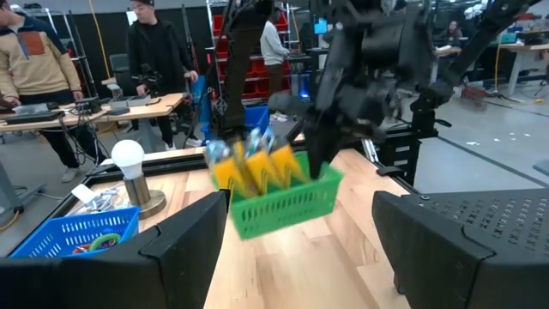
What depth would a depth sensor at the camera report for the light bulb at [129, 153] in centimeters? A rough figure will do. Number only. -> 53
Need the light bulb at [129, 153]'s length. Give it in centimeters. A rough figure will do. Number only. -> 8
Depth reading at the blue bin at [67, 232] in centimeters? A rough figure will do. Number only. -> 48
